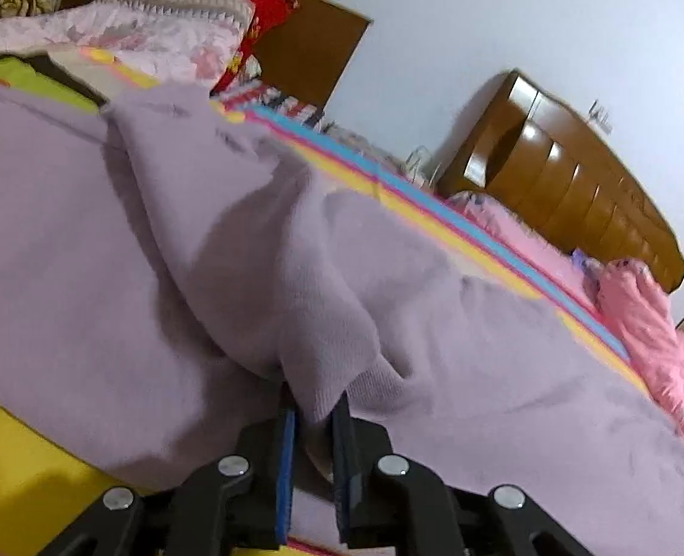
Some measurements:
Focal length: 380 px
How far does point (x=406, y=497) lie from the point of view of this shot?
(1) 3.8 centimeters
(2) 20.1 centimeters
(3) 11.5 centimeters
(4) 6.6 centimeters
4
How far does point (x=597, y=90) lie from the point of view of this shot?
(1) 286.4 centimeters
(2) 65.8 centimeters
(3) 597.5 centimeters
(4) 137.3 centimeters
4
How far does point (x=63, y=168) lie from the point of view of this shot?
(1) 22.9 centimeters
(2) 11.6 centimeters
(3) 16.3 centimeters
3
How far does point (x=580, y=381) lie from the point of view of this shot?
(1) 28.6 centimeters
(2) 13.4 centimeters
1
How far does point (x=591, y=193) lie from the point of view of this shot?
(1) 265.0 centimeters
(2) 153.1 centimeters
2
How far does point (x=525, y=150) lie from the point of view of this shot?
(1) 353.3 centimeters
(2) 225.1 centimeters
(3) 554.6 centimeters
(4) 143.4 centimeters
4
